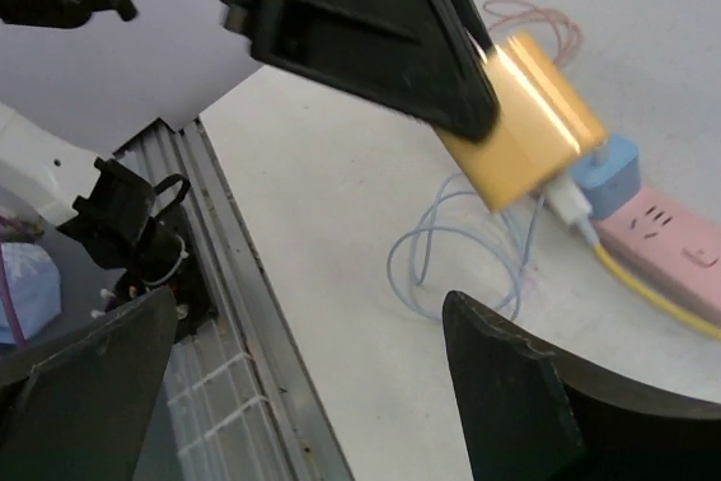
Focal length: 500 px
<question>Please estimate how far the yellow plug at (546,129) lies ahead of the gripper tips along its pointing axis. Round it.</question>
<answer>0.04 meters</answer>
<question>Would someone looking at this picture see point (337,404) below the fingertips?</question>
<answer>Yes</answer>
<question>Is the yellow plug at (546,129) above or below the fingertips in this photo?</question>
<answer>Above</answer>
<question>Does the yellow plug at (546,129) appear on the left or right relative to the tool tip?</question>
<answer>Right</answer>
